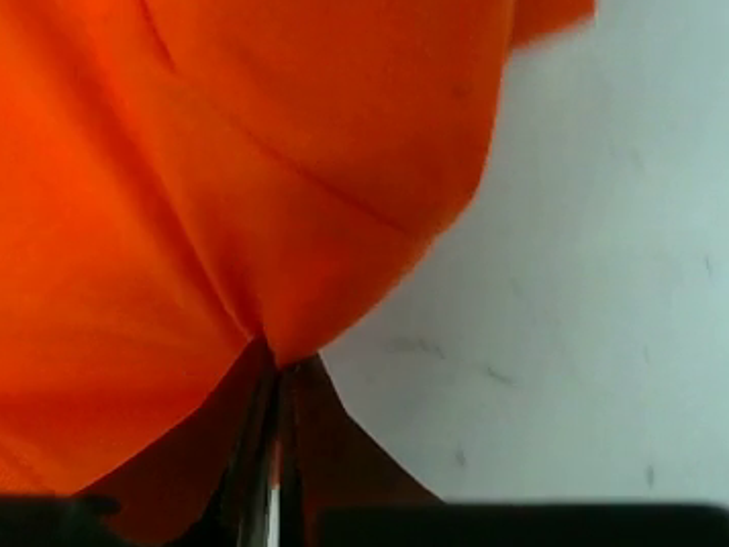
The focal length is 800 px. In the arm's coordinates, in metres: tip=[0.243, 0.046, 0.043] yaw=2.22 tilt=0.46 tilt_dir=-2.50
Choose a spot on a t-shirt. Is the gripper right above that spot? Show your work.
T-shirt: pixel (82, 82)
Going straight down, the gripper lands at: (286, 321)
Gap right in the image ≈ -0.040 m
Gap up in the image ≈ 0.045 m
Image right, in the arm's axes = (cos(yaw), sin(yaw)) = (cos(2.22), sin(2.22)) = (-0.605, 0.797)
Image up, in the arm's axes = (-sin(yaw), cos(yaw)) = (-0.797, -0.605)
Move = gap right × image right + gap up × image up = -0.040 × (-0.605, 0.797) + 0.045 × (-0.797, -0.605) = (-0.012, -0.059) m
Target = tip + move = (0.243, 0.046) + (-0.012, -0.059) = (0.231, -0.013) m
Length of the move = √((-0.012)² + (-0.059)²) = 0.060 m
Lined up (within 0.02 m)? 0.060 ≥ 0.02, so no
